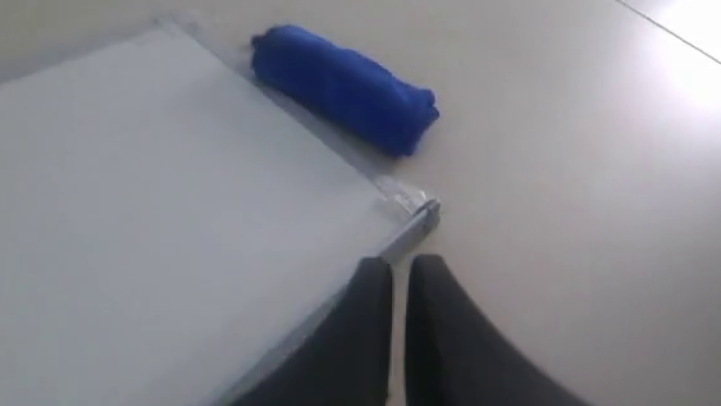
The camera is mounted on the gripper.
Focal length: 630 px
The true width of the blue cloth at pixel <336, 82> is 60 mm.
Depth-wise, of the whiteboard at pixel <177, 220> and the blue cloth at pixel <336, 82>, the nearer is the whiteboard.
